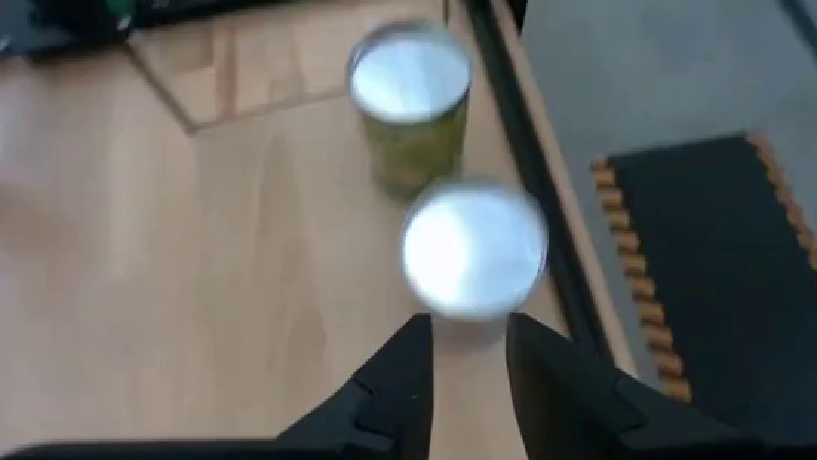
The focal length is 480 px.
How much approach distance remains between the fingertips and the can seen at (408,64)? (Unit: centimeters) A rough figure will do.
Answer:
About 19 centimeters along the axis.
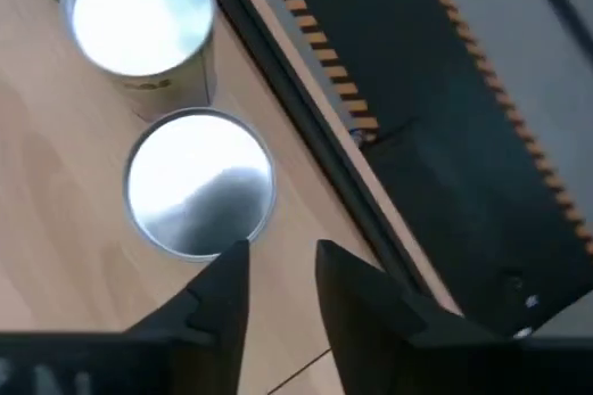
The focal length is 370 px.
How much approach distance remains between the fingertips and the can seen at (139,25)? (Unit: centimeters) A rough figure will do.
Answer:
About 8 centimeters along the axis.
